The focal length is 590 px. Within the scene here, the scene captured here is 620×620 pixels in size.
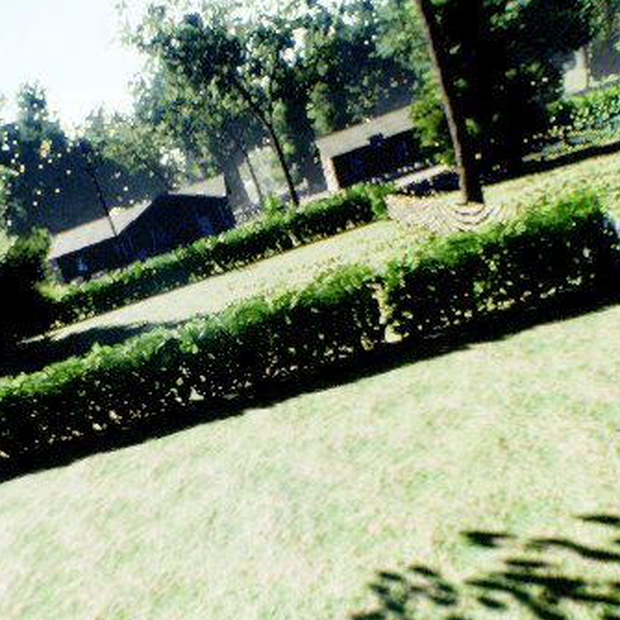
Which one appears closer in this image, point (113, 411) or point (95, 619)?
point (95, 619)

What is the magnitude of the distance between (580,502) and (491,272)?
689 cm

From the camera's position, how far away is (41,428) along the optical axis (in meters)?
12.6

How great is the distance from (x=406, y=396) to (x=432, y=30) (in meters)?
18.3

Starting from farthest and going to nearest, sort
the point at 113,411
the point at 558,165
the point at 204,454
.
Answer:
1. the point at 558,165
2. the point at 113,411
3. the point at 204,454

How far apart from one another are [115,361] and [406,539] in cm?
831

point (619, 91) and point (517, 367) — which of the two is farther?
point (619, 91)

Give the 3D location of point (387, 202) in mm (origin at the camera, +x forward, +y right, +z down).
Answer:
(34026, 3817, -5429)

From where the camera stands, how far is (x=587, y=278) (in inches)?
504

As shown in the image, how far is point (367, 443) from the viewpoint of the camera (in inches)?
357

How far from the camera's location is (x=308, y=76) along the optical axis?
55.1m

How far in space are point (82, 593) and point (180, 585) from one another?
1470 mm

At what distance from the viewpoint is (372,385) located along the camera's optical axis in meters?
11.3

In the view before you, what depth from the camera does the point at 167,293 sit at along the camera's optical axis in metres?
36.3

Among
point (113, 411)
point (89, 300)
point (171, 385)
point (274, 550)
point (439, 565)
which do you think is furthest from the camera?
point (89, 300)

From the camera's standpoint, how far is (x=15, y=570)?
7859 mm

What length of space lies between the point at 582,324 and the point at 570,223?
87.8 inches

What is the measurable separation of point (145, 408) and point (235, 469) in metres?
4.35

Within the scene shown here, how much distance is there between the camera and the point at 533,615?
16.7ft

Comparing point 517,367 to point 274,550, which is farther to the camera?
point 517,367

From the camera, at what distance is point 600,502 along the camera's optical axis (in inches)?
252

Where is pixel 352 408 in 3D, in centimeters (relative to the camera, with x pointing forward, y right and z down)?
(1055, 69, 178)

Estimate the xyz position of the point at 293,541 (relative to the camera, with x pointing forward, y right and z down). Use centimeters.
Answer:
(696, -21, 284)
